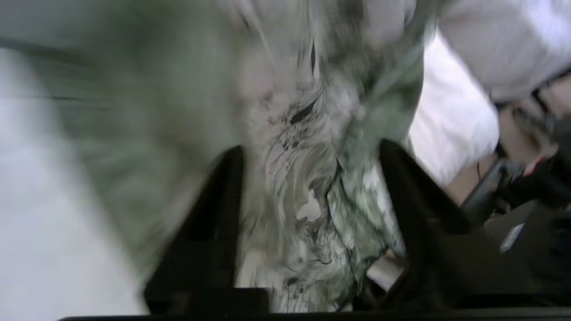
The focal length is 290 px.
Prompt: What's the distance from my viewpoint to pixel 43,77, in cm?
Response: 34.4 cm

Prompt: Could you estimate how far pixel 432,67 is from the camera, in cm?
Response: 58.3 cm

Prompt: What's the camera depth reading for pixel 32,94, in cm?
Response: 33.6 cm

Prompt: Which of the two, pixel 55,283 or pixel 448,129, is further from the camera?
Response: Pixel 448,129

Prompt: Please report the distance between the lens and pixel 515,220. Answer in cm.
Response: 24.5 cm

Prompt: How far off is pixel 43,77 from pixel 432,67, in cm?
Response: 63.9 cm

